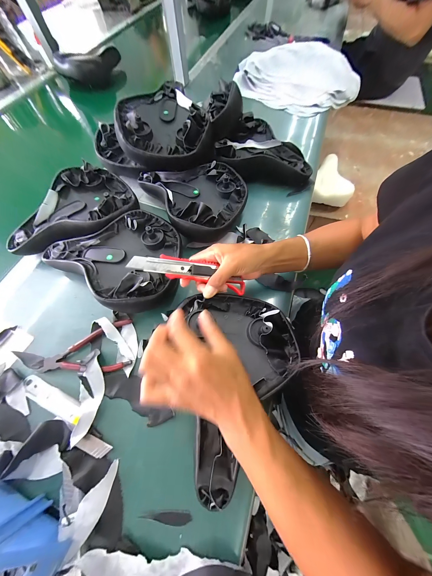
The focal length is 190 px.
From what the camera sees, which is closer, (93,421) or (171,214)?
(93,421)

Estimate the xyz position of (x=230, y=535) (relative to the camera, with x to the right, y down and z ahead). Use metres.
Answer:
(0.018, 0.295, 0.230)

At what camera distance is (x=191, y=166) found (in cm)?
41.1

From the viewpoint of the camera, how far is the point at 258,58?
2.310 feet

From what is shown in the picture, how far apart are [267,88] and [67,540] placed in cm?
111.3

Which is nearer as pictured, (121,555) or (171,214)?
(121,555)

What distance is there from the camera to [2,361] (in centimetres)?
30.8

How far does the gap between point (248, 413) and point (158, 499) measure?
0.612 feet

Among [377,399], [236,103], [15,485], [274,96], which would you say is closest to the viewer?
[377,399]

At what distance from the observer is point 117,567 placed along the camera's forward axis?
0.212 metres

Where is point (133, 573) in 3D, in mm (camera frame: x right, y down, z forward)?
(-91, 315, 212)

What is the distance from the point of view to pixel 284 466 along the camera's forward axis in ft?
0.582

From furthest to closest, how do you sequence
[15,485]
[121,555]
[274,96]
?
[274,96] → [15,485] → [121,555]

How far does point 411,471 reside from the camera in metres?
0.110

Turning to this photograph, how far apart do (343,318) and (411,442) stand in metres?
0.092

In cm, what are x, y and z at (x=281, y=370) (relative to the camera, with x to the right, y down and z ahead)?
(8.3, 10.5, 24.5)

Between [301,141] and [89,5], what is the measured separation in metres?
1.524

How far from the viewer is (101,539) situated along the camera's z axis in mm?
227

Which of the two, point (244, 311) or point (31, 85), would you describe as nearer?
point (244, 311)

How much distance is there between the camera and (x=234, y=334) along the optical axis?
29.1 centimetres

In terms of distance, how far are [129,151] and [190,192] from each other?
0.143 metres

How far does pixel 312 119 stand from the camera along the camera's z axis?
627 millimetres

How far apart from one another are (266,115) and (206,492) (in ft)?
3.091
